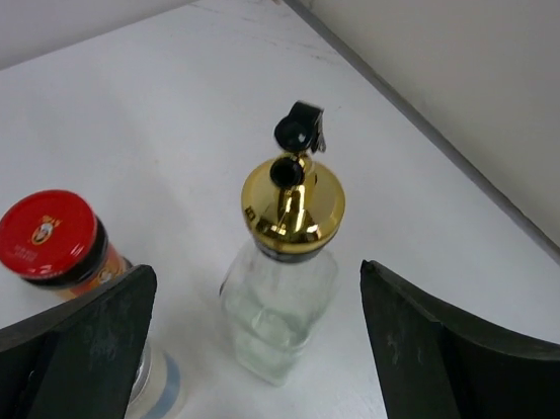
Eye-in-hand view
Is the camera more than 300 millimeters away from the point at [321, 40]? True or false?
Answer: True
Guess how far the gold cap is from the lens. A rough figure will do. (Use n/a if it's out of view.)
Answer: 125 millimeters
